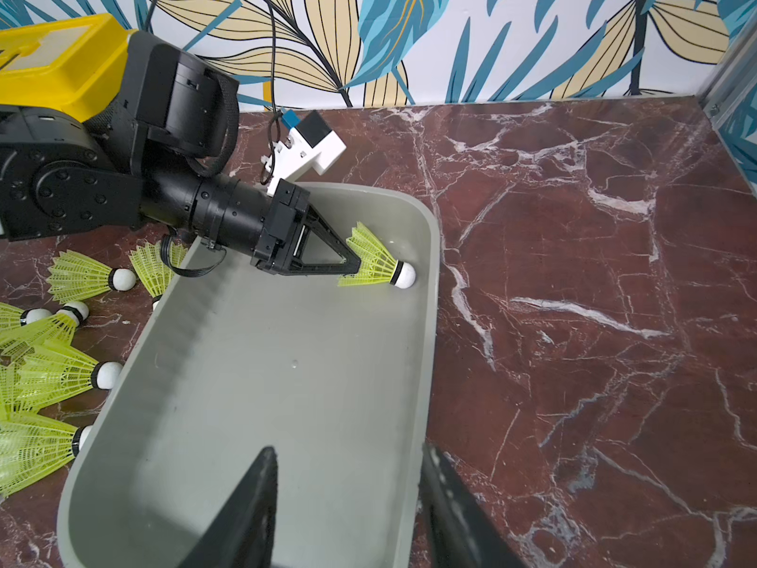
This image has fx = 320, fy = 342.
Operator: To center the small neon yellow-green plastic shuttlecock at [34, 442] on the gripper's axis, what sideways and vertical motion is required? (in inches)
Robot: Left: 11.3 in / down: 6.5 in
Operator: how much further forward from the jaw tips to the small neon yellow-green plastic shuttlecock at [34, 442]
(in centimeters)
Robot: 13.4 cm
